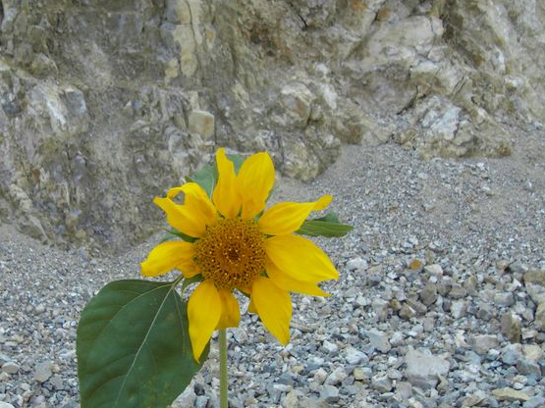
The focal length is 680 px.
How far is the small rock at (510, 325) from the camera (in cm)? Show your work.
Edges: (510, 311), (510, 342)
Real size ≈ 10.6 cm
Apparent size = 342 − 311 = 31 px
Distance = focal length × real size / apparent size = 680 × 10.6 / 31 = 232.5 cm
